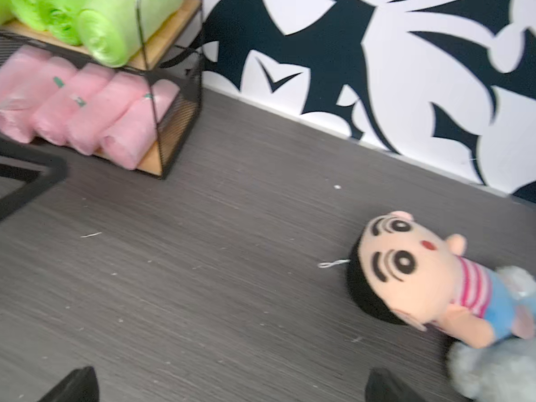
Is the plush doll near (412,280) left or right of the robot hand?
Right.

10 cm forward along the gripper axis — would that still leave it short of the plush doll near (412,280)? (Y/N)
Y.

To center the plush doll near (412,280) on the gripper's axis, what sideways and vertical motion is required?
Right: 16.8 cm; down: 9.8 cm.

